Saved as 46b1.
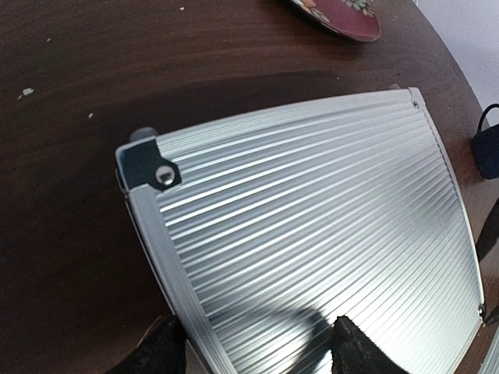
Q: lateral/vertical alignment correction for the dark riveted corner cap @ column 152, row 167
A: Go 3.5 centimeters left and 6.1 centimeters up.
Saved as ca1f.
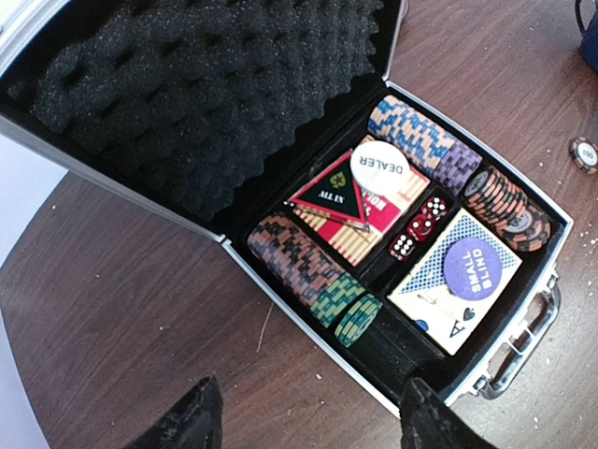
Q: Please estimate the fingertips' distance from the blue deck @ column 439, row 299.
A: The gap is 14.6 centimeters.
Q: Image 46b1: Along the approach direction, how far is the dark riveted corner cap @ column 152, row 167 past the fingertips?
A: Around 1.4 centimeters forward.
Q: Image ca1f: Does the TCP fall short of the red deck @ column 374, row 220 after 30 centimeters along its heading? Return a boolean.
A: False
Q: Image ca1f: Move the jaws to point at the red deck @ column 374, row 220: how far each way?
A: Roughly 4.8 centimeters right and 0.0 centimeters up.
